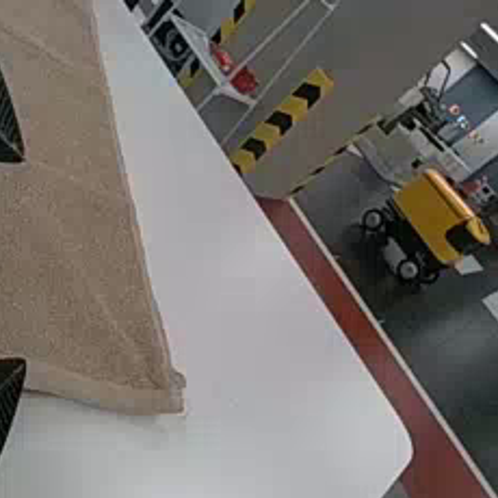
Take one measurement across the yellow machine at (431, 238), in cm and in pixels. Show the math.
Real span ≈ 72.4 cm
Opposite edges: (399, 192), (450, 265)
Span in pixels = √((450 - 399)² + (265 - 192)²) = 89 px
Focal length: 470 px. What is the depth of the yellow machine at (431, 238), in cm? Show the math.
Distance from the camera = focal length × real span / span in pixels = 470 × 72.4 / 89 = 382.3 cm
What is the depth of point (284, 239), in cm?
283.6
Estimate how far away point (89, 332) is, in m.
0.319
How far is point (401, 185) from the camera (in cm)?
678.5
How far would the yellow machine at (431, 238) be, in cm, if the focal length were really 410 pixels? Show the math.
Distance from the camera = focal length × real span / span in pixels = 410 × 72.4 / 89 = 333.5 cm
